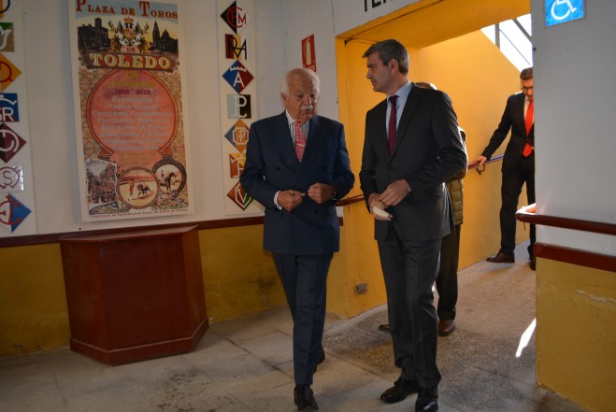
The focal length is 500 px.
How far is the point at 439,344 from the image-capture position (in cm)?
359

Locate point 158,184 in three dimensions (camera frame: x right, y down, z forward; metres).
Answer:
(-1.30, -0.19, 4.36)

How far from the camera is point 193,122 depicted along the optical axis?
4.54 m

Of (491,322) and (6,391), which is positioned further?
(491,322)

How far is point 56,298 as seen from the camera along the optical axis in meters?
4.06

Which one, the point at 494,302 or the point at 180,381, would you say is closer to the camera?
the point at 180,381

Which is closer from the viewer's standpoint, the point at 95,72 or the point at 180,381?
the point at 180,381

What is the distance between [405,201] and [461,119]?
2.96 metres

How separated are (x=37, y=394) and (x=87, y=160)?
1823 mm

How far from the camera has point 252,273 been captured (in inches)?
190

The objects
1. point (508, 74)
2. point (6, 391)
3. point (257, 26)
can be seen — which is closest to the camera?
point (6, 391)

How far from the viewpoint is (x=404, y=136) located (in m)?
2.68

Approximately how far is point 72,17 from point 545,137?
3626 mm

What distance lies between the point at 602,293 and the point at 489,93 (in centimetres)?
370

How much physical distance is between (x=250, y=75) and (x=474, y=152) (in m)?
2.53

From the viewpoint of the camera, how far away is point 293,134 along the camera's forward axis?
3.01 m

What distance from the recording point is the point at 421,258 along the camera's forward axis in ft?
8.70

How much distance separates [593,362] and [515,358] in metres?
0.76

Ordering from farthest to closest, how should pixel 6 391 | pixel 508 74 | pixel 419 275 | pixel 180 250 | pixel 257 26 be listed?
pixel 508 74
pixel 257 26
pixel 180 250
pixel 6 391
pixel 419 275

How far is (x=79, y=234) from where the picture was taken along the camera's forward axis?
13.5 feet

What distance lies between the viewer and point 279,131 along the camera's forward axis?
2996 millimetres

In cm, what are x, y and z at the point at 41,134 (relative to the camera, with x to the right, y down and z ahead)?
(-213, -57, 400)

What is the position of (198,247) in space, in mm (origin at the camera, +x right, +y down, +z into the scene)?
(-957, 360, 4393)
